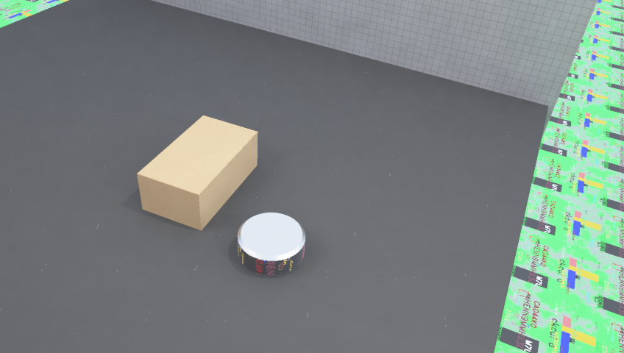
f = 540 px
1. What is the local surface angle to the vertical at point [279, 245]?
90°.
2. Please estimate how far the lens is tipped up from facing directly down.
52°.
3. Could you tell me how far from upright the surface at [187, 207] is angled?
0°.
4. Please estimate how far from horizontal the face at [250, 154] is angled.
90°.
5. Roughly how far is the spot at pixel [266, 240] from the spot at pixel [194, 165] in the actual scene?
14.9 cm.
